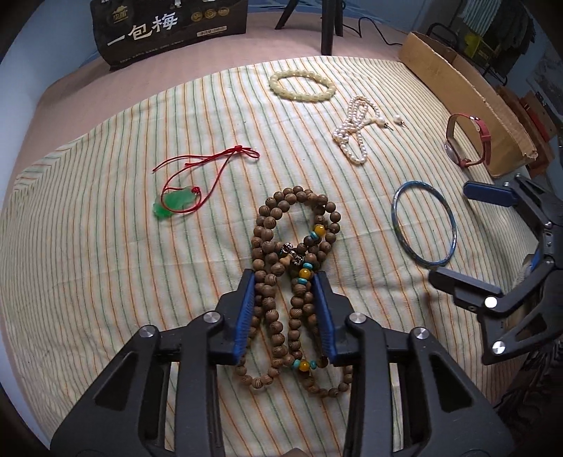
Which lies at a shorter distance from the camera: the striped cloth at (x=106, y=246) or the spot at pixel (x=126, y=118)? The striped cloth at (x=106, y=246)
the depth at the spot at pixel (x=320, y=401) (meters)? 0.093 meters
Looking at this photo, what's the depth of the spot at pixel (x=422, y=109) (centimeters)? 19.2 centimeters
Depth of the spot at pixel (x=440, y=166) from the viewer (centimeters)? 16.1 centimeters
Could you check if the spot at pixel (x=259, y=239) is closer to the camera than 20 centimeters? Yes
